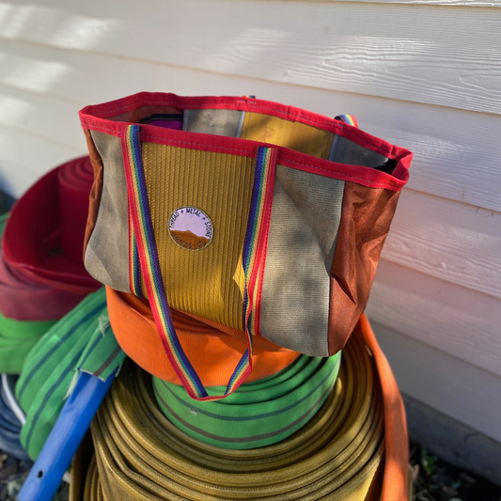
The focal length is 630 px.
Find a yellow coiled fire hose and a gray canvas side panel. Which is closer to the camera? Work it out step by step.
Yellow coiled fire hose: at (253, 471), depth ≈ 92.5 cm
Gray canvas side panel: at (300, 259), depth ≈ 78.8 cm
Comparison: 78.8 < 92.5
Answer: gray canvas side panel
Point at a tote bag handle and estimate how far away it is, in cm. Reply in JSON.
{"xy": [155, 272], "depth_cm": 83.3}
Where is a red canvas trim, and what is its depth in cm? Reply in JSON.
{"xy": [246, 146], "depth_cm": 75.4}
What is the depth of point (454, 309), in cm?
112.6
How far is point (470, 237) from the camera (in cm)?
104.8
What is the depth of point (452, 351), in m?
1.166
